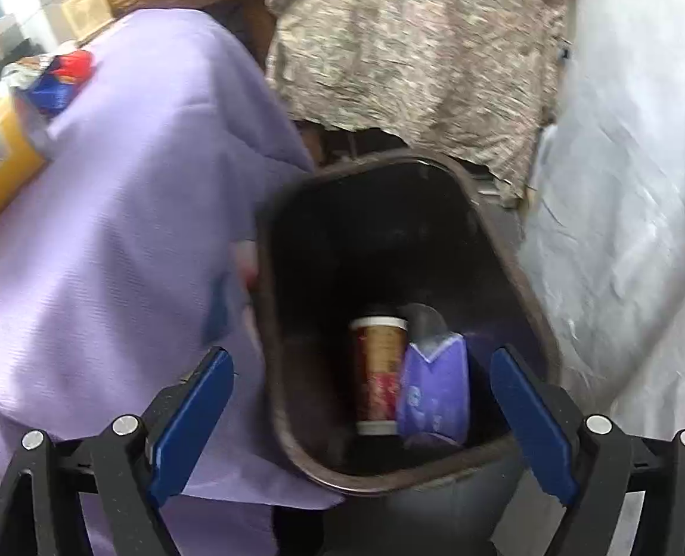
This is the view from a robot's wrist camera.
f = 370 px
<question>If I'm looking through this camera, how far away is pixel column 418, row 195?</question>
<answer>384mm</answer>
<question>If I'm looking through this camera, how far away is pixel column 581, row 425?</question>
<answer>68mm</answer>
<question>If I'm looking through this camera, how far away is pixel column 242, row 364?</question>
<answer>242mm</answer>
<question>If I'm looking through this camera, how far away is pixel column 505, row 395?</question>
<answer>98mm</answer>
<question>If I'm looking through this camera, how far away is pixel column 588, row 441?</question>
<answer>64mm</answer>
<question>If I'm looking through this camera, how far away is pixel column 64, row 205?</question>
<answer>150mm</answer>
